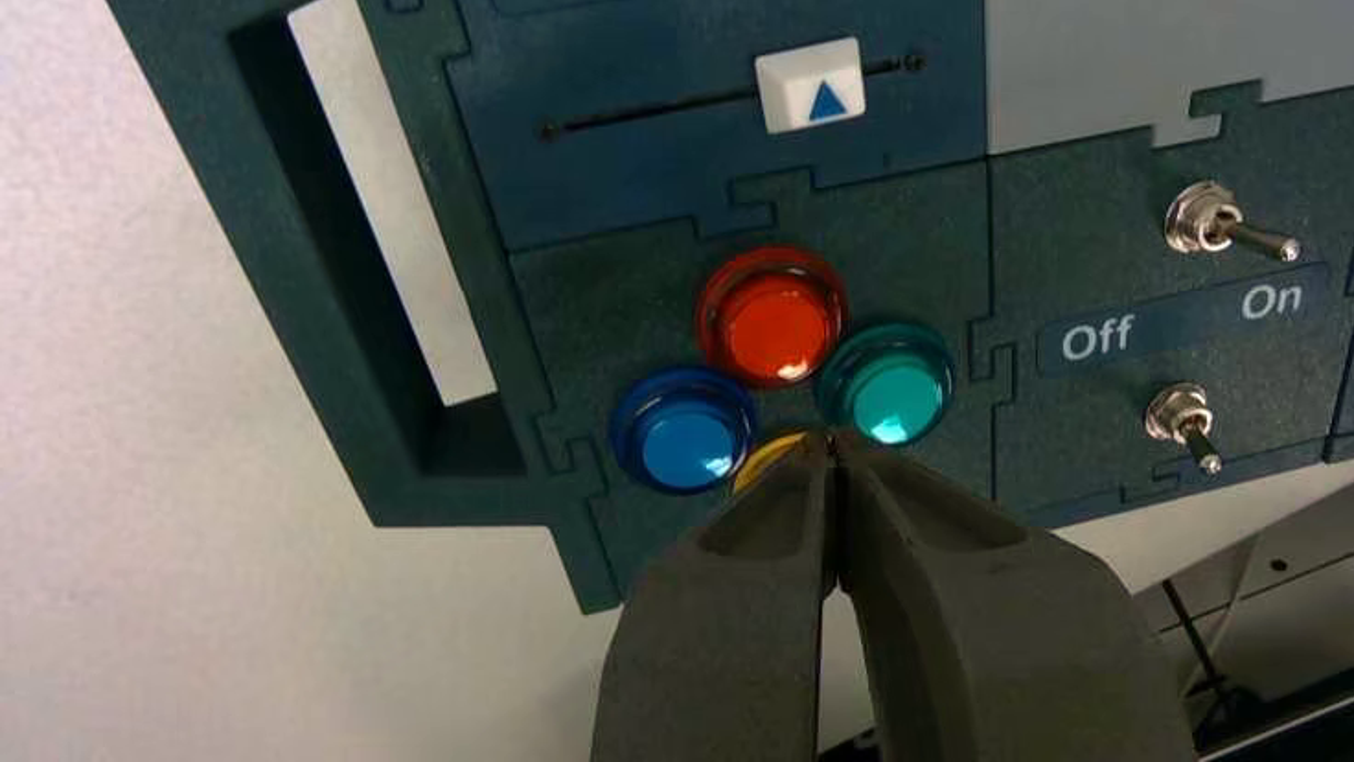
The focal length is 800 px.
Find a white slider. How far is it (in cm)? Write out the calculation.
Position in the image: (812, 85)
Edge pixels: (761, 96), (862, 76)
Size in pixels = sqrt((862 - 761)**2 + (96 - 76)**2) = 103 px
Real size ~ 1.8 cm
Depth = focal length * real size / size in pixels = 800 * 1.8 / 103 = 14.0 cm
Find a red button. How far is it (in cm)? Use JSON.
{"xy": [773, 315], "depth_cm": 16.1}
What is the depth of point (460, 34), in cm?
13.5
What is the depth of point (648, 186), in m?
0.153
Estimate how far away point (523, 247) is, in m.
0.154
